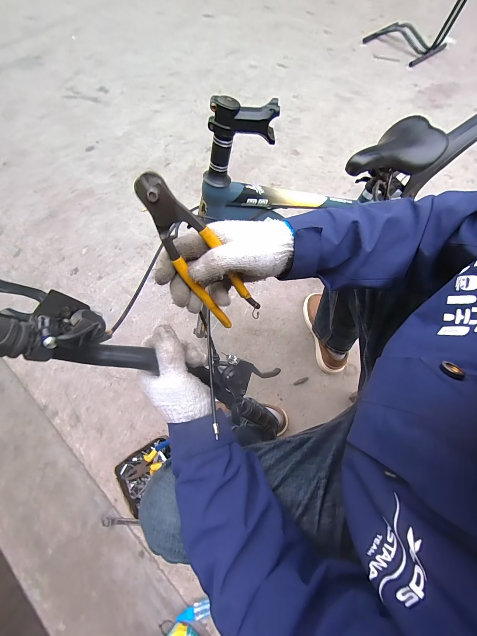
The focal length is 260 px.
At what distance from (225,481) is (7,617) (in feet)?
2.530

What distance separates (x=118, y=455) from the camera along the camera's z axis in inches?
29.92

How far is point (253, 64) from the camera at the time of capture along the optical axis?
1.542m

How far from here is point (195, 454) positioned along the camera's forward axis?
289 mm

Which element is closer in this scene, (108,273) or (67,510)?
(67,510)

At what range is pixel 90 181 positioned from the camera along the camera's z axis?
118.1cm

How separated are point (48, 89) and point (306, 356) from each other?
1920 mm

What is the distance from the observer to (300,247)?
305 millimetres

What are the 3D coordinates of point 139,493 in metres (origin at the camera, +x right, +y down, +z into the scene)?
(-0.269, 0.476, 0.712)

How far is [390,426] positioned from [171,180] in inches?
53.00

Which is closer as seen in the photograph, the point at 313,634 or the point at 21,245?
the point at 313,634

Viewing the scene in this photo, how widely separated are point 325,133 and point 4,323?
1542 millimetres

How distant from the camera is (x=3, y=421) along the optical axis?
0.766 metres

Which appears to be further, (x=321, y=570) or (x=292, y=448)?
(x=292, y=448)

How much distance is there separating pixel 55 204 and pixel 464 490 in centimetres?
148.7

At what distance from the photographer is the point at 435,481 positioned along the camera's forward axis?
173 millimetres

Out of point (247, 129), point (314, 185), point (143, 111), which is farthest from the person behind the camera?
point (143, 111)

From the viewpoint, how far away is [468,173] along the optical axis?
1.125 m

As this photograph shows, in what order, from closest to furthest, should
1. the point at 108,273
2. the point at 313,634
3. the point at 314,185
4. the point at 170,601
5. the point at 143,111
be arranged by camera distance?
the point at 313,634, the point at 170,601, the point at 108,273, the point at 314,185, the point at 143,111

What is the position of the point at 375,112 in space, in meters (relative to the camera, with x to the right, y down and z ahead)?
(0.678, -1.017, 1.296)

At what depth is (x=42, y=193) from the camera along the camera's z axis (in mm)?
1157

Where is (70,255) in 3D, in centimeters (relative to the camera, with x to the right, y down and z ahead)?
(-67.1, -25.2, 105.1)

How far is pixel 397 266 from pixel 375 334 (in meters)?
0.177
